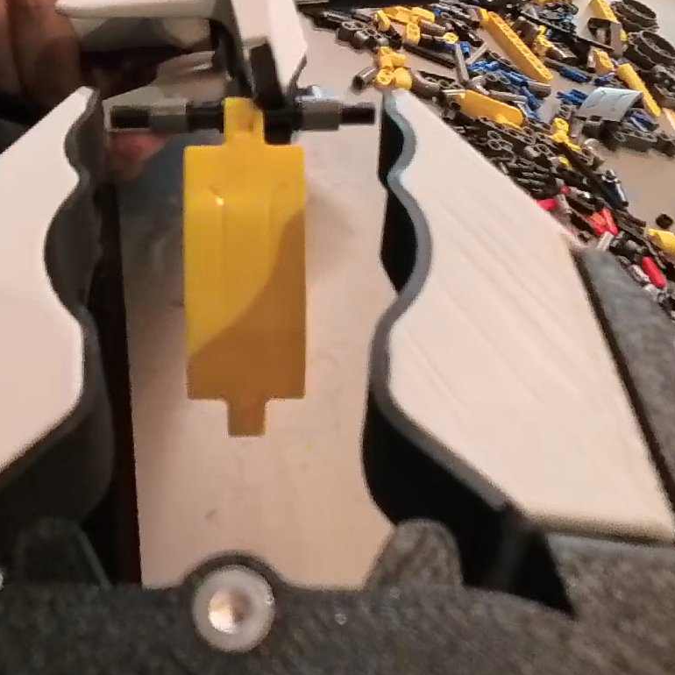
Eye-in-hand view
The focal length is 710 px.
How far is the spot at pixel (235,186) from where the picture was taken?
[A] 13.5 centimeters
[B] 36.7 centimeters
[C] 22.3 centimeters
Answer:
[A] 13.5 centimeters
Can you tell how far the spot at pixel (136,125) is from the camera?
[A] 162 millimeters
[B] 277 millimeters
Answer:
[A] 162 millimeters
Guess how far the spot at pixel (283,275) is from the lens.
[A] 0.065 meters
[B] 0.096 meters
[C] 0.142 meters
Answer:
[C] 0.142 meters
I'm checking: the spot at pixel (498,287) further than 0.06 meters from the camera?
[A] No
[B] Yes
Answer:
[B] Yes
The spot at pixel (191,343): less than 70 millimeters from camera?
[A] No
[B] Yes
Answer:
[A] No
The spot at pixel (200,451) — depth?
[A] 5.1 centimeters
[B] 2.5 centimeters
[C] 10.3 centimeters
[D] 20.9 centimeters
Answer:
[D] 20.9 centimeters
